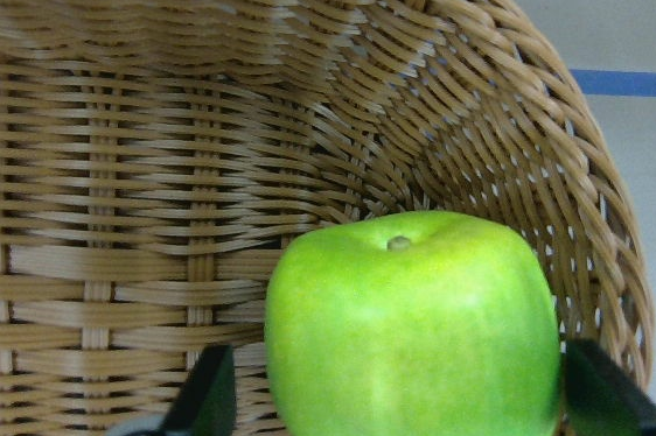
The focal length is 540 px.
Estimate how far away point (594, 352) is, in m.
0.13
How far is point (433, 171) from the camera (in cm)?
19.7
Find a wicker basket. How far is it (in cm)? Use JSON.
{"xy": [230, 65], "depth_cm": 18.6}
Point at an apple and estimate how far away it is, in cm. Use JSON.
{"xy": [412, 328], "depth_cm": 12.8}
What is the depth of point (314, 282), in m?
0.14
